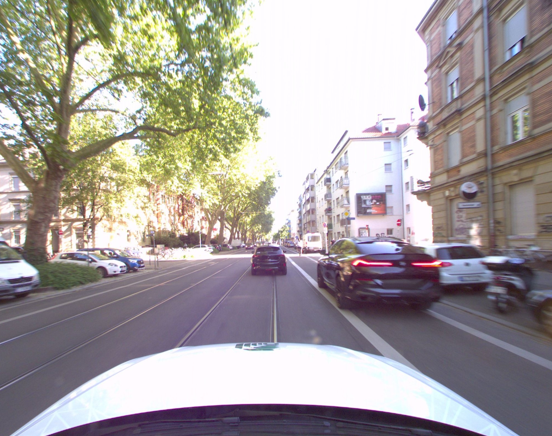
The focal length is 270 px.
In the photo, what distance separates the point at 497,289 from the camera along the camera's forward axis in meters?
5.79

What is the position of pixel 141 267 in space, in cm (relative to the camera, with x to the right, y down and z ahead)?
(-933, 334, 1750)

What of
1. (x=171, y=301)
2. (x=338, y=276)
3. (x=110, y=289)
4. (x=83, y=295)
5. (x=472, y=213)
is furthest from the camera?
(x=472, y=213)

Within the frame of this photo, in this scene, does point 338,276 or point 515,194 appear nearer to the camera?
point 338,276

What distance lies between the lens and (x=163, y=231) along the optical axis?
49746 millimetres

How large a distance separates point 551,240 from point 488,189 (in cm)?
368

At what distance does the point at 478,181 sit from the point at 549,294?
1155 centimetres

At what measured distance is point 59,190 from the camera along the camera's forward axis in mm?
11834

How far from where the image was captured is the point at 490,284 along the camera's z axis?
5.93 m

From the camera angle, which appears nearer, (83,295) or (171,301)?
(171,301)

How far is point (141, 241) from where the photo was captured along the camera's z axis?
42.1m

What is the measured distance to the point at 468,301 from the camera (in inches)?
274

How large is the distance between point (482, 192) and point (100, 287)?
18.6 metres

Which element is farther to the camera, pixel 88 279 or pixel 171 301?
pixel 88 279

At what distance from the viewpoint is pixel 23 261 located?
336 inches

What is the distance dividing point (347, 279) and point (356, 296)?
422mm

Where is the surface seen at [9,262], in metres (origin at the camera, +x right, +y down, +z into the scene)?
(-8.80, 1.44, 7.97)

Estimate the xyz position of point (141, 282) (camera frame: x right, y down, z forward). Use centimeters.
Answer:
(-602, 283, 1123)

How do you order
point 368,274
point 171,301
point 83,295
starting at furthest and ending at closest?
1. point 83,295
2. point 171,301
3. point 368,274

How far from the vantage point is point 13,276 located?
762 centimetres

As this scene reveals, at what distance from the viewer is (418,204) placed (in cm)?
3237

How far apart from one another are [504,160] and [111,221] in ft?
126

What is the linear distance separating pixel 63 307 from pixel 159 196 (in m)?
46.2
